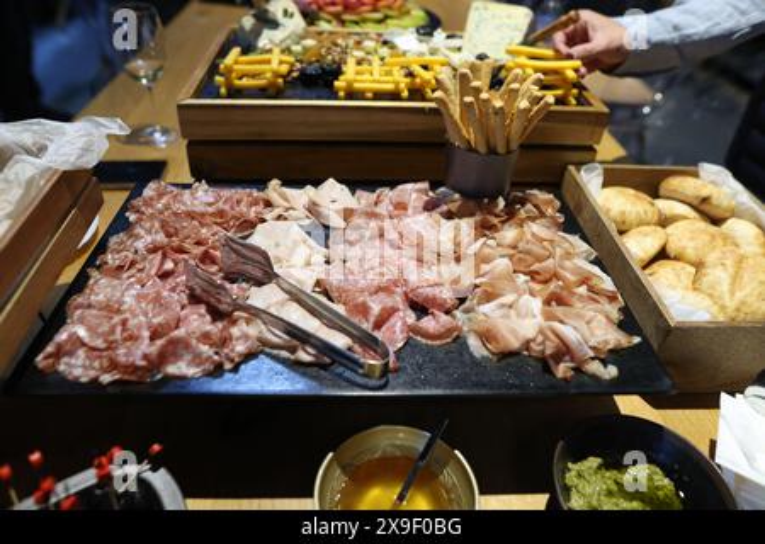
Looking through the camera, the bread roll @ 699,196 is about 0.87 meters away.
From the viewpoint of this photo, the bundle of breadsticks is 0.77 meters away.
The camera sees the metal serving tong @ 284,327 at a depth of 0.67 meters.
